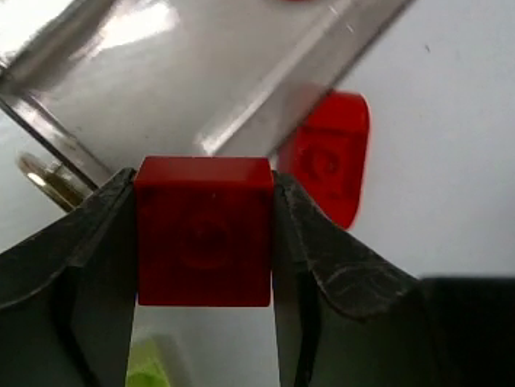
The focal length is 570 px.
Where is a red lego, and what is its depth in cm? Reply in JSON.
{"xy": [323, 154], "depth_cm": 23.9}
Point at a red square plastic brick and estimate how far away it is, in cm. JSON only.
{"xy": [201, 208], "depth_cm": 12.9}
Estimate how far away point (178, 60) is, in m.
0.242
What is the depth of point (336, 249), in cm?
9.1
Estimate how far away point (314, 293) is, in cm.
7.3
